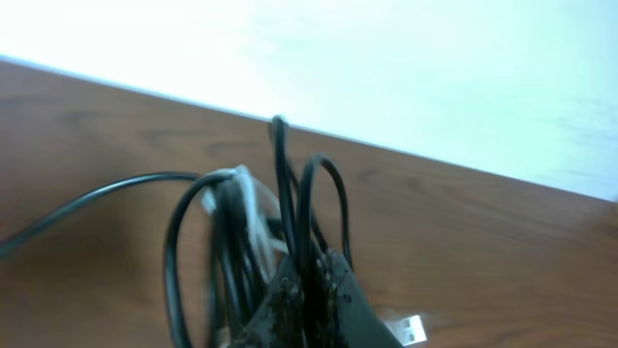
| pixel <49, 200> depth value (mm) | 355 |
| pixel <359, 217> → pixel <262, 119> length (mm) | 245 |
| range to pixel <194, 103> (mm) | 539 |
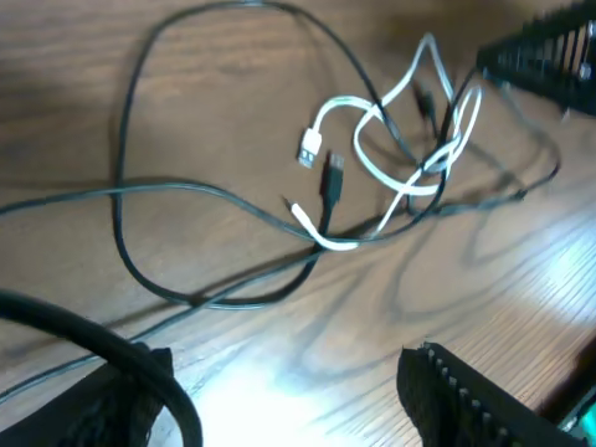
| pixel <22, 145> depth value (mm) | 248 |
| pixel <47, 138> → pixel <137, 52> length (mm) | 88 |
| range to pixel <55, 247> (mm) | 246 |
